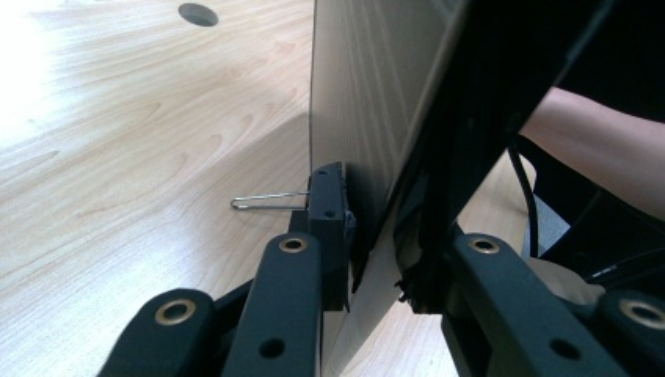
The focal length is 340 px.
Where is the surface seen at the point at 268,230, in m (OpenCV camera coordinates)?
(-0.056, 0.037, 0.303)

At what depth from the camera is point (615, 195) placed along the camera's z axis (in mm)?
416

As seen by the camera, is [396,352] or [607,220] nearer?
[396,352]

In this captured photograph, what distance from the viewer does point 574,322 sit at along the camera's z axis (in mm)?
54

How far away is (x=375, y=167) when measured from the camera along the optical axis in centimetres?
8.1

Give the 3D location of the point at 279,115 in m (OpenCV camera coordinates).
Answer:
(-0.060, -0.084, 0.392)

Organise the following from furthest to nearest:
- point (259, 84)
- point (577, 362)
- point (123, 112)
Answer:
1. point (259, 84)
2. point (123, 112)
3. point (577, 362)

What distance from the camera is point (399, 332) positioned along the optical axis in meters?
0.298

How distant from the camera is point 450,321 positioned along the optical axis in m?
0.076

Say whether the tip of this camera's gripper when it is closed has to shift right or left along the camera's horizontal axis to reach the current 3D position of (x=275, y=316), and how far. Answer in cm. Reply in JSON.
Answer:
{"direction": "left", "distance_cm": 1.9}

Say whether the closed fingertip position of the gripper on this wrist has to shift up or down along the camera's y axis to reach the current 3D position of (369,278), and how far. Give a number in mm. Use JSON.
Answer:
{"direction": "down", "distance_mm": 21}

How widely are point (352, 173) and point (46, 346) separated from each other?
0.220 metres

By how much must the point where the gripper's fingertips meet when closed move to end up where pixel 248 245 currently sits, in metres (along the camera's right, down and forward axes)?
(-0.081, 0.046, 0.175)

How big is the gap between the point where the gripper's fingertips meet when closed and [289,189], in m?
0.232

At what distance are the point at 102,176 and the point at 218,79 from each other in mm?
171

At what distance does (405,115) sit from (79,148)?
30.7 centimetres

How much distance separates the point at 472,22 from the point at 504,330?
0.152 feet

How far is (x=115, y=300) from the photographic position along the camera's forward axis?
226 mm

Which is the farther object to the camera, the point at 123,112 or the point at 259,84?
the point at 259,84

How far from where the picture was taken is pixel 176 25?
0.408 metres

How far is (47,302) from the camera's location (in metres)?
0.212

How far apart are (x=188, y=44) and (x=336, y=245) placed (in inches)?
15.81

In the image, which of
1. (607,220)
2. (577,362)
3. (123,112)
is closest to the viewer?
(577,362)

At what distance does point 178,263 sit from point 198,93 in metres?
0.191

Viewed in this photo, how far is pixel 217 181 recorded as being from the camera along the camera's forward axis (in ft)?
1.017

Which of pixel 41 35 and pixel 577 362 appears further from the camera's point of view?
pixel 41 35

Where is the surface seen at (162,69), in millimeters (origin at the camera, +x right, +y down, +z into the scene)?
(-181, -126, 359)
